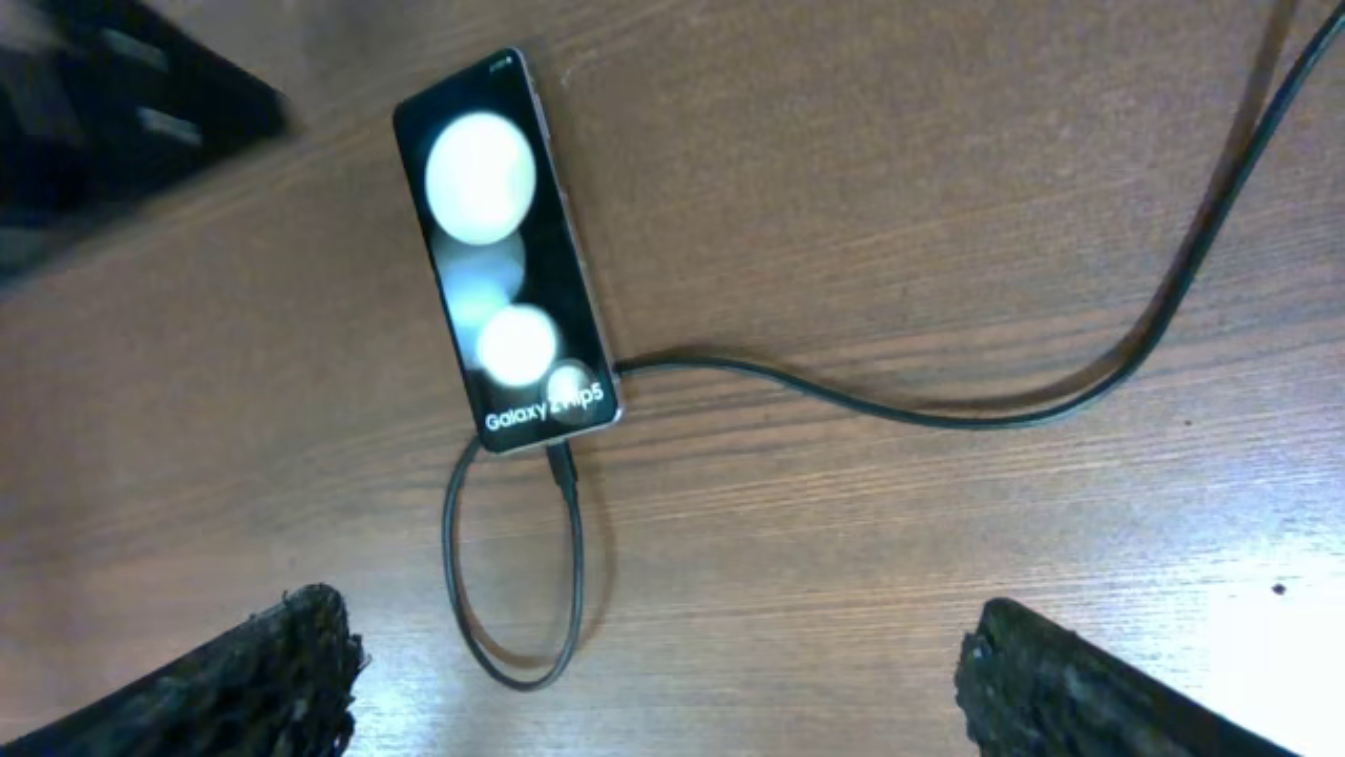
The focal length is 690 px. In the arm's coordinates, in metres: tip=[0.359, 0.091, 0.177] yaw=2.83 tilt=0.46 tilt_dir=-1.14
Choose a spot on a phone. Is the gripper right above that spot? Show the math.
Phone: pixel (473, 139)
Spot straight below the gripper: (819, 424)
Offset right in the picture ≈ -0.149 m
Offset up in the picture ≈ 0.118 m
Picture right, in the arm's axes = (cos(yaw), sin(yaw)) = (cos(2.83), sin(2.83)) = (-0.952, 0.307)
Picture up, in the arm's axes = (-sin(yaw), cos(yaw)) = (-0.307, -0.952)
Move = offset right * picture right + offset up * picture up = -0.149 * (-0.952, 0.307) + 0.118 * (-0.307, -0.952) = (0.106, -0.158) m
Target = tip + move = (0.359, 0.091) + (0.106, -0.158) = (0.465, -0.067) m
Distance to move = sqrt(0.106^2 + (-0.158)^2) = 0.190 m
Lined up (within 0.02 m)? 0.190 >= 0.02, so no
